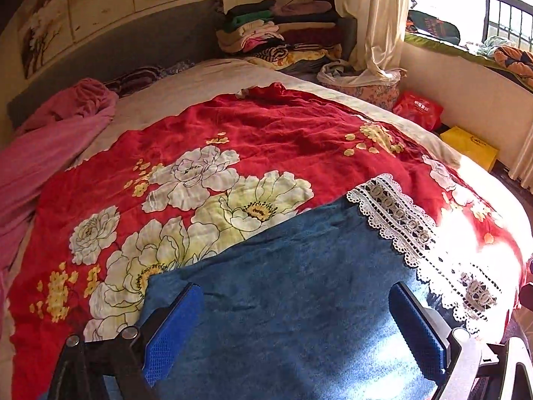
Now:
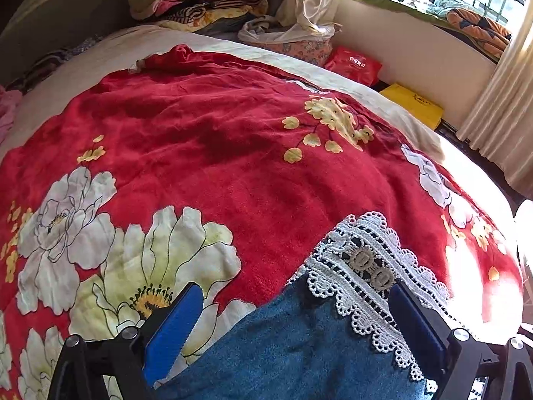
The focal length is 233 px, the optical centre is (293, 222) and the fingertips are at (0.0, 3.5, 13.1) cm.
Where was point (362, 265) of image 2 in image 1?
[377, 194]
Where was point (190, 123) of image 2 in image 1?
[289, 132]
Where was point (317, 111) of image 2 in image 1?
[366, 131]
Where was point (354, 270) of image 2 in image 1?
[372, 196]
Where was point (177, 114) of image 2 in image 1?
[280, 127]
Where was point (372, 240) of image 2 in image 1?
[382, 182]
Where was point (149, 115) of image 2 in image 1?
[260, 125]
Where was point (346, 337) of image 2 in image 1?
[365, 226]
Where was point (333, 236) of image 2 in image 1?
[363, 182]
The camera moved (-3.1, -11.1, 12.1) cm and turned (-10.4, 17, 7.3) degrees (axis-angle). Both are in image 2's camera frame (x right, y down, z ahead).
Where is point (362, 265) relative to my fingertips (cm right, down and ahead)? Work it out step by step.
Match in image 1: (377, 194)
Lens distortion: small
Without the rotation = (377, 194) rotated by (10.4, -17, -7.3) degrees = (300, 146)
Parallax in y = 146 − 265 = -119 px
Pixels from centre = 146 − 222 = -76 px
Depth = (focal length × move down − pixels from centre × move ahead) / parallax = (233 × (-11.1) − (-76) × 12.1) / (-119) = (-2586.3 − (-919.6)) / (-119) = -1666.7 / (-119) = 14.0 cm
Right of the camera ≈ 4.3 cm
Down from the camera ≈ 2.7 cm
From the fingertips = (right, down, depth) − fingertips = (4.3, 2.7, 14.0) − (0.0, 3.5, 13.1) = (4.3, -0.8, 0.9) cm
Between the fingers? maybe
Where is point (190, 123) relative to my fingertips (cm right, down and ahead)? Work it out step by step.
Match in image 1: (289, 132)
Lens distortion: too large to triangulate
Depth ≈ 21.7 cm
Right of the camera ≈ -11.1 cm
Down from the camera ≈ -10.6 cm
From the fingertips = (right, down, depth) − fingertips = (-11.1, -10.6, 21.7) − (0.0, 3.5, 13.1) = (-11.1, -14.1, 8.6) cm
Between the fingers? no
